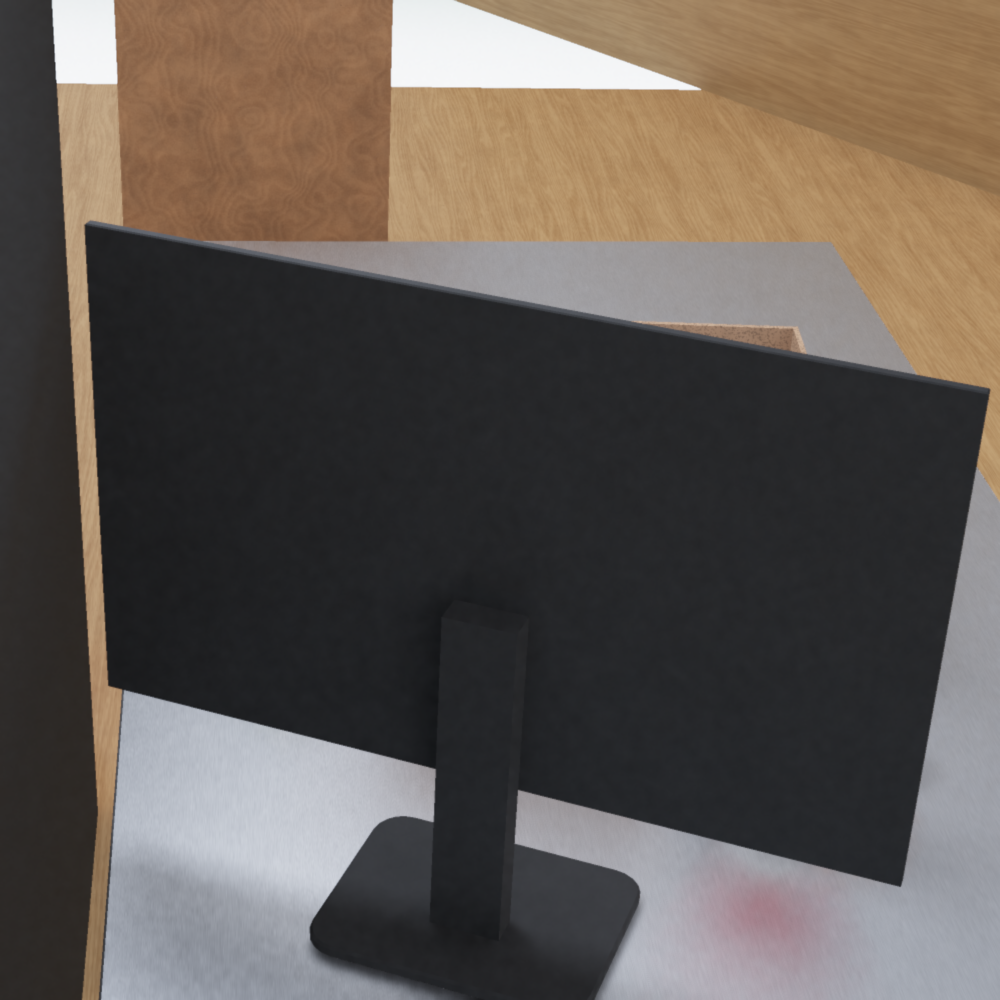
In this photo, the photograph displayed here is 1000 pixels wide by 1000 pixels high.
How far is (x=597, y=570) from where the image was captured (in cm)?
142.0

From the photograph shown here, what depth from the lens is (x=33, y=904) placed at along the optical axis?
7.222 feet

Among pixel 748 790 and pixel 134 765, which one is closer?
pixel 748 790

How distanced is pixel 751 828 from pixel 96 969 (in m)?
1.634

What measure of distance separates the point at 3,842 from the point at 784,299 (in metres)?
1.228

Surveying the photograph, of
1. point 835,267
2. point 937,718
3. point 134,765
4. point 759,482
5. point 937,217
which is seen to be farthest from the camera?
point 937,217

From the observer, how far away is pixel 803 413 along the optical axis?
1316 mm

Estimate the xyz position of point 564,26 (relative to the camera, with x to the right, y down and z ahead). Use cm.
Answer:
(20.5, -150.7, 671.7)

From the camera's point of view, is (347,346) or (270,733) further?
(270,733)

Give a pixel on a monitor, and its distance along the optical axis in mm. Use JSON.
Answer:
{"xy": [524, 578], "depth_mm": 1443}

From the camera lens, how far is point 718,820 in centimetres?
147.9

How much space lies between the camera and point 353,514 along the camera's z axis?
4.814ft

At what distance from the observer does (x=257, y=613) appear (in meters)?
1.536

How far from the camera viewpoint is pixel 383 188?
323.2 centimetres

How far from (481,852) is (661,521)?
306mm

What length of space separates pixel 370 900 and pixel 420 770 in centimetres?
18.3

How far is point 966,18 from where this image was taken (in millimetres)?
5588

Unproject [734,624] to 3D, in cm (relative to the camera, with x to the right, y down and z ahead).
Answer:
(15.6, 8.3, 140.2)
